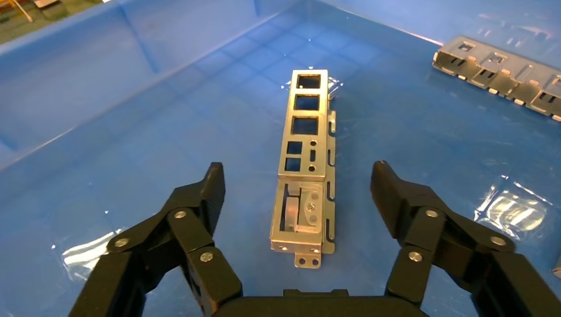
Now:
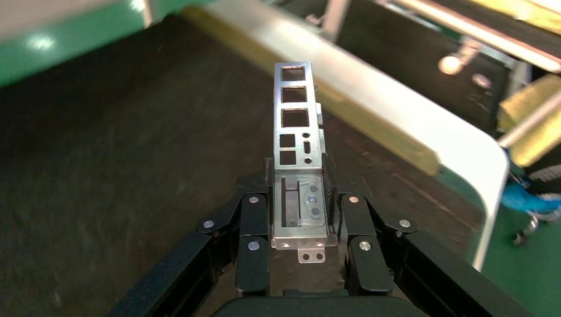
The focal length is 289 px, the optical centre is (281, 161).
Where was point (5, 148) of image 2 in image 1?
out of view
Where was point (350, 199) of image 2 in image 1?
on the gripper
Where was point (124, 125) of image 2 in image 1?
out of view
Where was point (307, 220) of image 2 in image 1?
moved
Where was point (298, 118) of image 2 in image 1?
moved
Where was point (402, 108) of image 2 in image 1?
out of view
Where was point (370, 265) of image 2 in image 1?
on the gripper
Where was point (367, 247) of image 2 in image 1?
on the gripper
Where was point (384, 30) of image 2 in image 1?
out of view
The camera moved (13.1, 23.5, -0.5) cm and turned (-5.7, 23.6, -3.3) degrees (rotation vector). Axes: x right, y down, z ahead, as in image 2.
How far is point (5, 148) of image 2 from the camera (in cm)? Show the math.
Match in image 1: out of view, so can't triangulate
Depth ≈ 27.6 cm
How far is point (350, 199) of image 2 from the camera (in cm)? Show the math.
Match in image 1: it moves with the camera, so can't triangulate
Depth ≈ 12.0 cm
